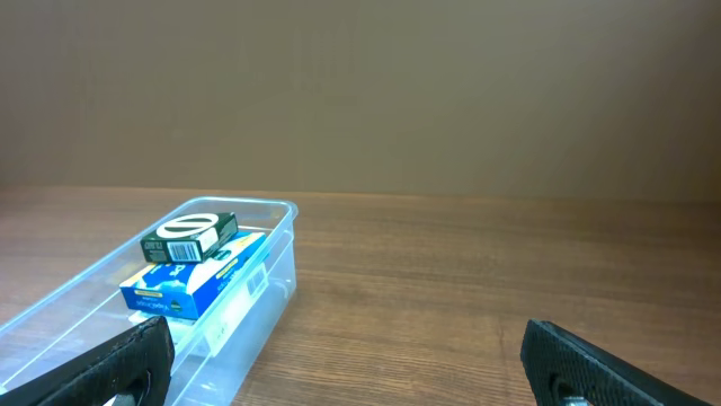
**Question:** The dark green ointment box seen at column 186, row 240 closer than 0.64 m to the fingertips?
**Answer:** yes

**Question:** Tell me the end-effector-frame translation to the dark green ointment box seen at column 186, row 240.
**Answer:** left by 0.155 m; down by 0.097 m; forward by 0.211 m

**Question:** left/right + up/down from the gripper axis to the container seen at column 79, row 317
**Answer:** left by 0.221 m; down by 0.131 m

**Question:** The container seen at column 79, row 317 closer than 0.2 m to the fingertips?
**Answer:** no

